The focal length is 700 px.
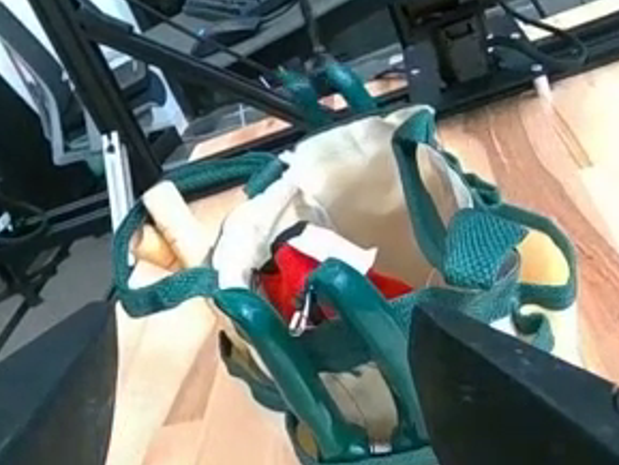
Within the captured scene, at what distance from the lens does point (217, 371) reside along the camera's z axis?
1.579 ft

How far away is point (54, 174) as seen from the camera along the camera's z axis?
9.194 feet

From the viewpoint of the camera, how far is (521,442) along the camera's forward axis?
8.1 cm

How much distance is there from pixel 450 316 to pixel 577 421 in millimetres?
32

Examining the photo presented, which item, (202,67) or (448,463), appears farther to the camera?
(202,67)

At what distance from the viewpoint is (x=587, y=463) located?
0.230 feet

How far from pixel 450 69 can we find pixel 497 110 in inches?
2.69

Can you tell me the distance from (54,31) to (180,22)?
0.656 metres

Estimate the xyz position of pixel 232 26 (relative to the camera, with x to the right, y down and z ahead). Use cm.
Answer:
(-12.2, -32.2, 107.3)

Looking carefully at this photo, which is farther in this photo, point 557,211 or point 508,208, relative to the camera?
point 557,211

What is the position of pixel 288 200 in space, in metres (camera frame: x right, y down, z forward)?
(-0.012, -0.016, 0.348)

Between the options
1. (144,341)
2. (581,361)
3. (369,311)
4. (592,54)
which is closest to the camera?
(369,311)

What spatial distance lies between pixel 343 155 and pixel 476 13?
0.356 metres

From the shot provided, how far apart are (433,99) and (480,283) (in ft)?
1.661

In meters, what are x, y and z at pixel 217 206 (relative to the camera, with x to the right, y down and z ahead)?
(-0.097, -0.027, 0.719)

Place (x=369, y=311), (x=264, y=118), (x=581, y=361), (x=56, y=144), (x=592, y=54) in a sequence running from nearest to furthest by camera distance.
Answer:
(x=369, y=311) < (x=581, y=361) < (x=592, y=54) < (x=264, y=118) < (x=56, y=144)

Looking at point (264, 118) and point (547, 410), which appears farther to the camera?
point (264, 118)

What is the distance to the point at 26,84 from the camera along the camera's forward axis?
275.9 centimetres

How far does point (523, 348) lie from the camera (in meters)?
0.093

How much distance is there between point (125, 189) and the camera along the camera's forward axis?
717mm

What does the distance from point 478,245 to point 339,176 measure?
17.2cm

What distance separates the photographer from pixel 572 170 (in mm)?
537

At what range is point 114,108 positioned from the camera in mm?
710
